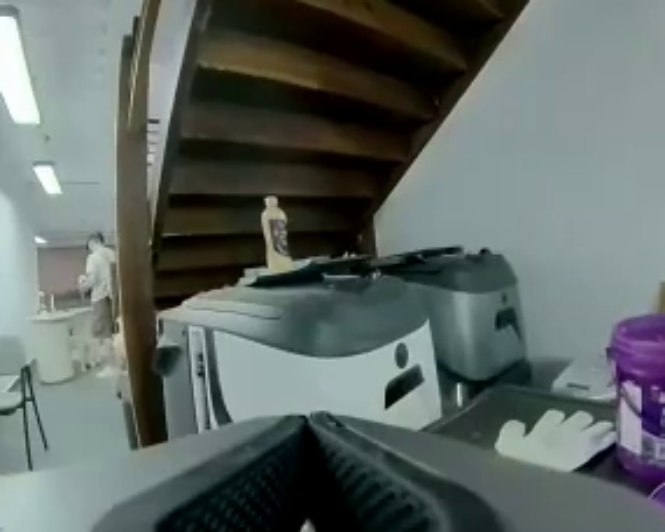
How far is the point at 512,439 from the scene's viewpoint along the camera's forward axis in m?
0.453

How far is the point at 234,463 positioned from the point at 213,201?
165.0cm

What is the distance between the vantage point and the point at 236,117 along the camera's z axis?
124.8 centimetres

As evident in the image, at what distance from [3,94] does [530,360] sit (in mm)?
3094

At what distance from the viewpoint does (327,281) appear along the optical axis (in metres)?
0.753

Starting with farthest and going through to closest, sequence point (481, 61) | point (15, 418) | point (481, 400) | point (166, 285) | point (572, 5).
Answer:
point (15, 418), point (166, 285), point (481, 61), point (572, 5), point (481, 400)

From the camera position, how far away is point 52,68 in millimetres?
1800

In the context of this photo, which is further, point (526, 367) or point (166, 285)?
point (166, 285)

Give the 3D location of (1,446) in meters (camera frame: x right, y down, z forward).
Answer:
(-2.280, 1.321, 1.751)

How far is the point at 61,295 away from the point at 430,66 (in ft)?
15.656

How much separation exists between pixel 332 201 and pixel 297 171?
1.167 feet

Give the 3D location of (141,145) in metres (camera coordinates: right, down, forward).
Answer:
(-0.899, -0.563, 1.473)

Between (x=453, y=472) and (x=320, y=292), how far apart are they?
62.0 centimetres

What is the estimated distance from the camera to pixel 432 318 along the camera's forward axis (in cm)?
117.4

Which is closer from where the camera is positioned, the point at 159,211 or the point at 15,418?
the point at 159,211

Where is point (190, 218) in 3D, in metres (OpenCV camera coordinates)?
(-0.666, -0.221, 1.568)

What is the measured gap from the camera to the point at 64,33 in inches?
60.29

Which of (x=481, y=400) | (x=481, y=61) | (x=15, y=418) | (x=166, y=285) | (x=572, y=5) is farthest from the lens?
(x=15, y=418)

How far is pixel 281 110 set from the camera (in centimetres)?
136.1

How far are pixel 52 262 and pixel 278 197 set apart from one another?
391.7 centimetres

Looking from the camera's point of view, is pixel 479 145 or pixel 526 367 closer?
pixel 526 367

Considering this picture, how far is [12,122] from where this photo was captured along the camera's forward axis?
224.1cm

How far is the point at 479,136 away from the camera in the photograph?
1.514m
